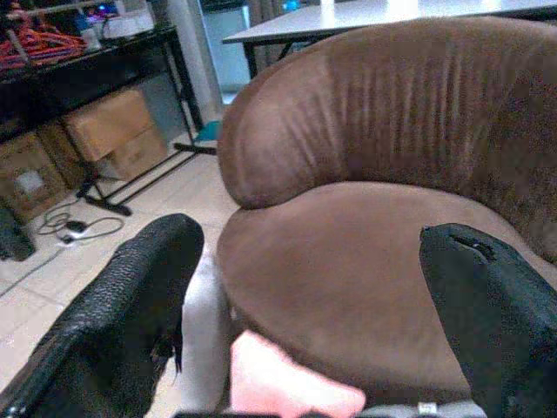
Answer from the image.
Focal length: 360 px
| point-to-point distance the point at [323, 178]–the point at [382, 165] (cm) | 16.1 |
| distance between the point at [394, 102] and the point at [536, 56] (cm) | 28.5 |
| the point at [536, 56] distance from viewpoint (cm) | 69.5 |
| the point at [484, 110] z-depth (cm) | 76.3 |
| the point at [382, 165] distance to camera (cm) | 93.4 |
